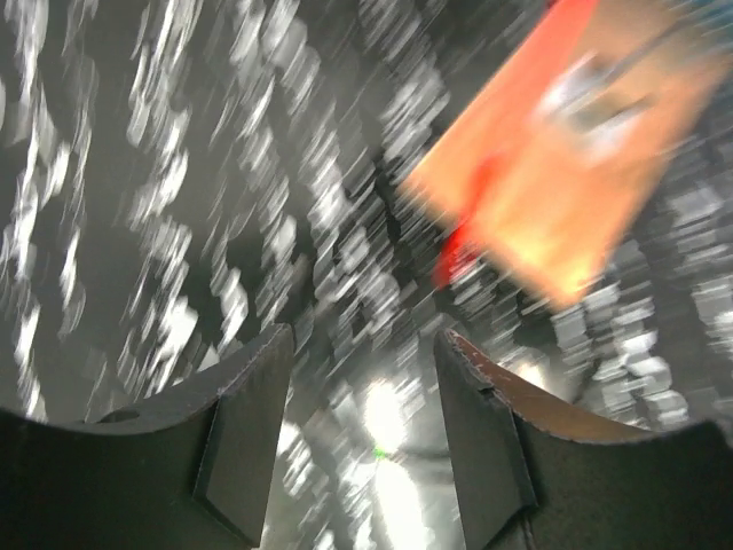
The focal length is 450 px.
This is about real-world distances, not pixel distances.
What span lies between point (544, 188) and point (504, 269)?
10.9 centimetres

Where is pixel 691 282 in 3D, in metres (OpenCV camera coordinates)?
(0.383, 0.004, 0.524)

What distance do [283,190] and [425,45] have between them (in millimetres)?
263

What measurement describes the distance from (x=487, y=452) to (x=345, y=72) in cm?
50.9

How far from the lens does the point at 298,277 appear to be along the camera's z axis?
44.5 centimetres

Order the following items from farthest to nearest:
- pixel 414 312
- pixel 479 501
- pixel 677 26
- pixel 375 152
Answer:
pixel 677 26 > pixel 375 152 > pixel 414 312 > pixel 479 501

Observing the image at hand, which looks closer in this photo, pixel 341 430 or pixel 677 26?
pixel 341 430

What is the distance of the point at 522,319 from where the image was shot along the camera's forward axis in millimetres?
475

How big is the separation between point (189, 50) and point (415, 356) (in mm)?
411

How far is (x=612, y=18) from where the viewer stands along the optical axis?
1.941 ft

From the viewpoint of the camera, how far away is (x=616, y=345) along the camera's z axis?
48.7 cm

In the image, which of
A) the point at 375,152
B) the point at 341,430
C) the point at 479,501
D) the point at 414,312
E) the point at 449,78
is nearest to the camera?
the point at 479,501

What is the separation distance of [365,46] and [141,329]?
401mm

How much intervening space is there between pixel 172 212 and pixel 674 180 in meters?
0.595

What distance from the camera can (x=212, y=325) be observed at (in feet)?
1.374

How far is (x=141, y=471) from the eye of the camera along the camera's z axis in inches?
2.28

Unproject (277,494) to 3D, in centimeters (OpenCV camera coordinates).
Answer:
(-8.0, 19.1, 39.4)

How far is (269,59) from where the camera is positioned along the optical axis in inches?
19.72

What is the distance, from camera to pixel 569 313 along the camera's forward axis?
1.596 ft

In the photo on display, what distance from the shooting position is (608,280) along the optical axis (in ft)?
1.659

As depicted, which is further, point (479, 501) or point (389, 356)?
point (389, 356)

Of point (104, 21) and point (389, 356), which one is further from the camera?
point (104, 21)

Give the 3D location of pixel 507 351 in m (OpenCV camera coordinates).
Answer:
(0.145, 0.075, 0.463)
